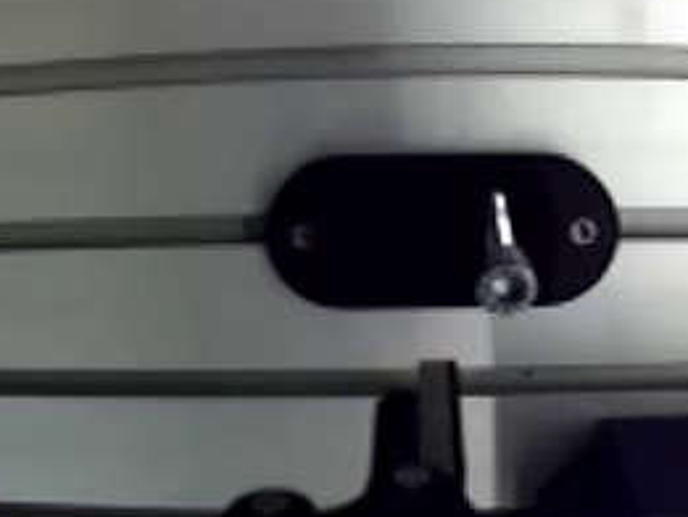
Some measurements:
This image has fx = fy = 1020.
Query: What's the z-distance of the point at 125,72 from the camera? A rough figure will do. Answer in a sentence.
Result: The point at 125,72 is at a depth of 0.31 m.
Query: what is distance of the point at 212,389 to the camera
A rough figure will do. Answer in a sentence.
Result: Seen from the camera, the point at 212,389 lies at a depth of 0.33 m.
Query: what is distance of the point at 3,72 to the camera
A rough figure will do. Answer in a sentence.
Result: The camera depth at the point at 3,72 is 0.31 m.
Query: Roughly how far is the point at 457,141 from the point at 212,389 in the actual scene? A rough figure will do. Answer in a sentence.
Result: The real-world distance between the point at 457,141 and the point at 212,389 is approximately 0.11 m.
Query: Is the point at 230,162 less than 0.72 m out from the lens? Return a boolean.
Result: true
